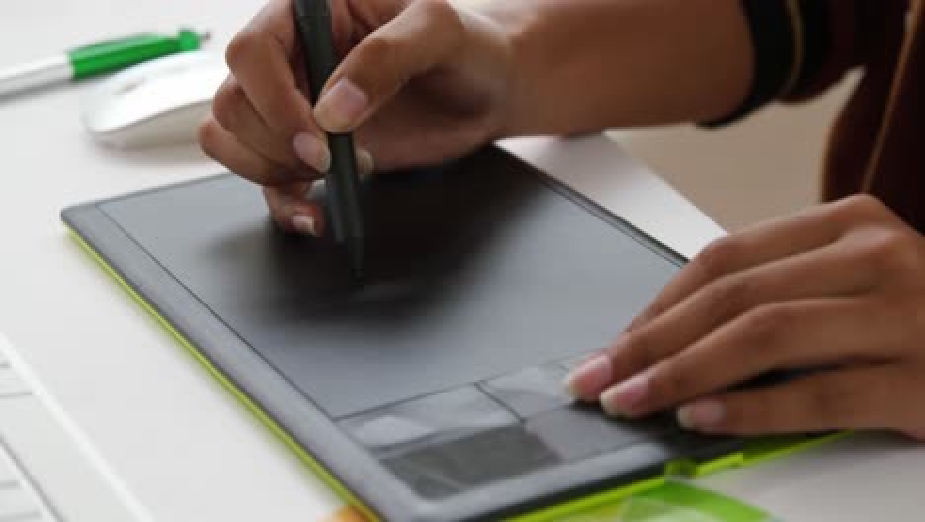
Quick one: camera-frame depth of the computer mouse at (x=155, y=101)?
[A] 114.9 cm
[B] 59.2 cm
A
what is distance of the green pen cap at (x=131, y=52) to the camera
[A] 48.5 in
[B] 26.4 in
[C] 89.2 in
A
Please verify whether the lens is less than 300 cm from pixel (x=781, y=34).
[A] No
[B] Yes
B
